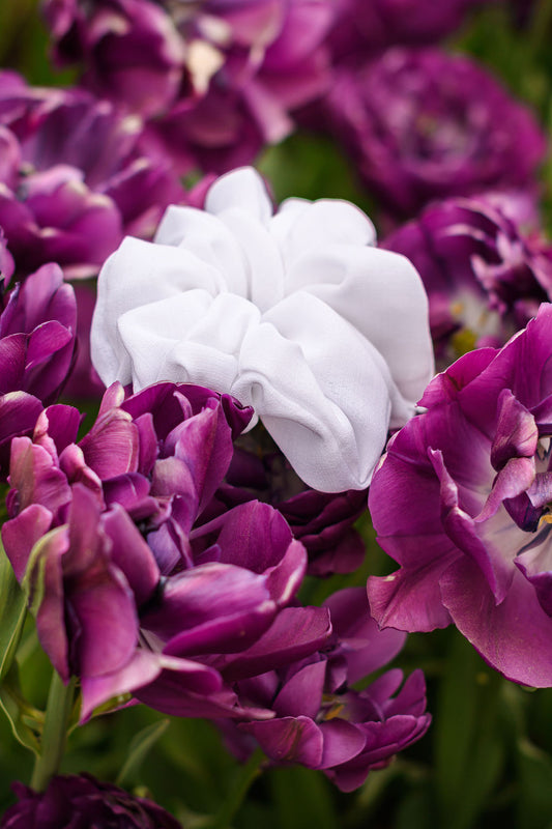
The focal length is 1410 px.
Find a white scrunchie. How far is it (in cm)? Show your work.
Position in the image: (272, 323)
Edge pixels: (117, 252), (422, 392)
Size in the image = sqrt((422 - 117)**2 + (392 - 252)**2) = 336 px
Real size ~ 9.9 cm
Depth = focal length * real size / size in the image = 1410 * 9.9 / 336 = 41.5 cm
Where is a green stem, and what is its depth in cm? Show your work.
Position in the image: (53, 732)
Edge pixels: (40, 791), (62, 680)
Size in the image = sqrt((62 - 40)**2 + (791 - 680)**2) = 113 px
Real size ~ 3.3 cm
Depth = focal length * real size / size in the image = 1410 * 3.3 / 113 = 41.2 cm
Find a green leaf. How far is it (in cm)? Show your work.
Position in the image: (140, 750)
Edge pixels: (119, 784), (162, 719)
Size in the image = sqrt((162 - 119)**2 + (784 - 719)**2) = 78 px
Real size ~ 2.5 cm
Depth = focal length * real size / size in the image = 1410 * 2.5 / 78 = 45.2 cm
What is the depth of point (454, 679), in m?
0.508
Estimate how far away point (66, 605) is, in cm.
35.3
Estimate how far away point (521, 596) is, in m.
0.401
